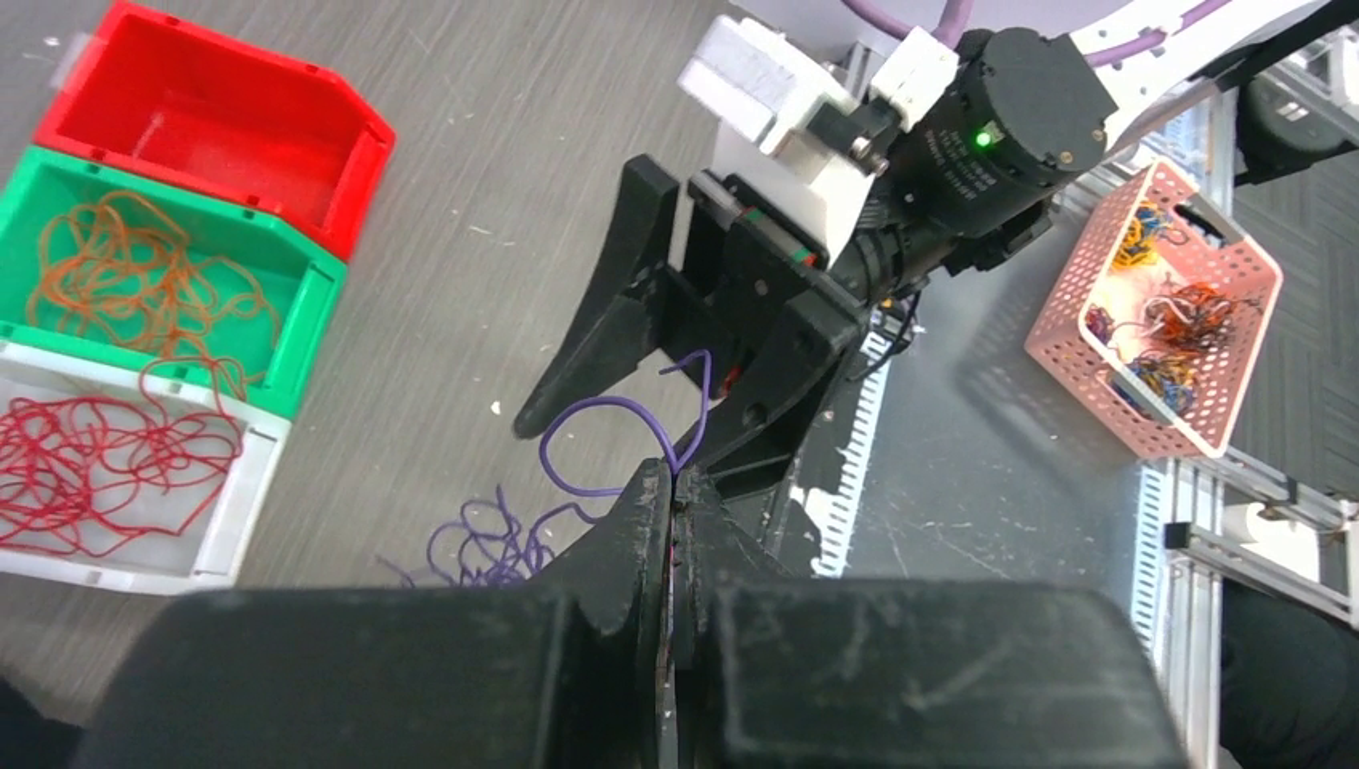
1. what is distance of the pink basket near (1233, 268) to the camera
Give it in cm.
Roughly 80.9 cm
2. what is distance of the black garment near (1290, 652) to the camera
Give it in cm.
Roughly 73.5 cm
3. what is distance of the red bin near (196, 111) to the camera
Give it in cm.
Roughly 52.8 cm
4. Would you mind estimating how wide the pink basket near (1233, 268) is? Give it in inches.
Roughly 9.2 in
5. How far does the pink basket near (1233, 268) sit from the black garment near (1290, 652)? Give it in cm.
Roughly 43.2 cm
